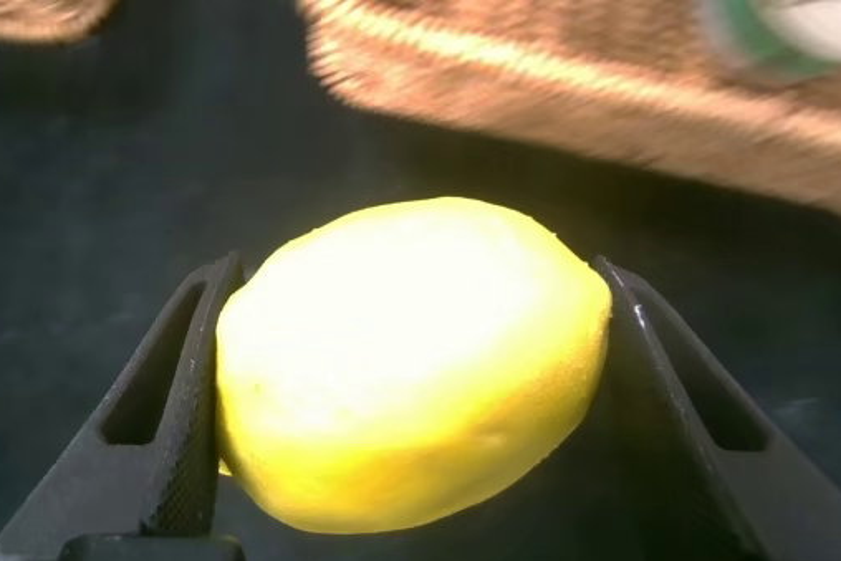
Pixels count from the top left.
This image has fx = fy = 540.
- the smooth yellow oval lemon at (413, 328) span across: 7 cm
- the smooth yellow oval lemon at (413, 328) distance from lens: 9 cm
